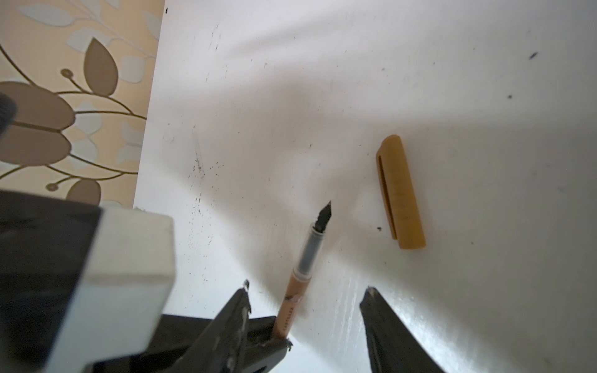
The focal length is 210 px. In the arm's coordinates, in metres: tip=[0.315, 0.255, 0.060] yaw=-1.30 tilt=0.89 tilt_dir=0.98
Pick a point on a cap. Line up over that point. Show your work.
Cap: pixel (400, 193)
Going straight down, the gripper lands at: (354, 275)
Error right in the picture: about 0.035 m
Error up in the picture: about 0.046 m
Picture right, in the arm's axes = (cos(yaw), sin(yaw)) = (cos(-1.30), sin(-1.30)) = (0.267, -0.964)
Picture up, in the arm's axes = (-sin(yaw), cos(yaw)) = (0.964, 0.267)
Move = error right * picture right + error up * picture up = 0.035 * (0.267, -0.964) + 0.046 * (0.964, 0.267) = (0.054, -0.021) m
Target = tip + move = (0.315, 0.255) + (0.054, -0.021) = (0.369, 0.234) m
Length of the move = sqrt(0.054^2 + (-0.021)^2) = 0.058 m
Lined up already (within 0.02 m)? 0.058 >= 0.02, so no
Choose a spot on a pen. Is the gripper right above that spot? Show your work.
Pen: pixel (311, 249)
Going straight down, the gripper lands at: (354, 275)
Error right in the picture: about -0.012 m
Error up in the picture: about 0.018 m
Picture right, in the arm's axes = (cos(yaw), sin(yaw)) = (cos(-1.30), sin(-1.30)) = (0.267, -0.964)
Picture up, in the arm's axes = (-sin(yaw), cos(yaw)) = (0.964, 0.267)
Move = error right * picture right + error up * picture up = -0.012 * (0.267, -0.964) + 0.018 * (0.964, 0.267) = (0.014, 0.016) m
Target = tip + move = (0.315, 0.255) + (0.014, 0.016) = (0.329, 0.271) m
Length of the move = sqrt(0.014^2 + 0.016^2) = 0.021 m
Lined up (within 0.02 m)? 0.021 >= 0.02, so no
